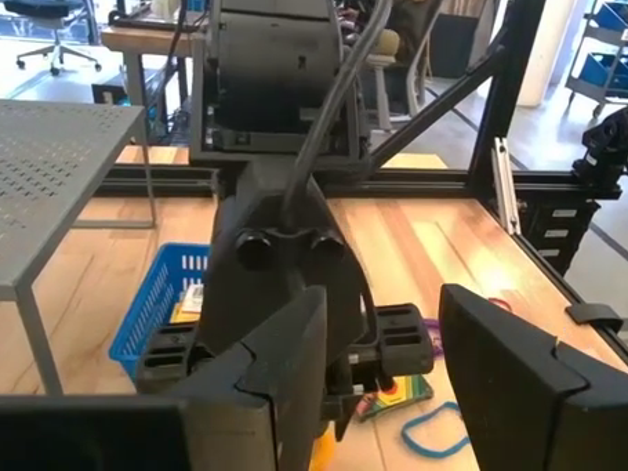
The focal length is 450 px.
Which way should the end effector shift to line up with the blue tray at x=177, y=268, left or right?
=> left
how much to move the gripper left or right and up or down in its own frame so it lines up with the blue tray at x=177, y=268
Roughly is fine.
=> left by 18 cm, down by 14 cm
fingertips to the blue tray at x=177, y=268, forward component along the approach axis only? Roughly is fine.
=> 31 cm
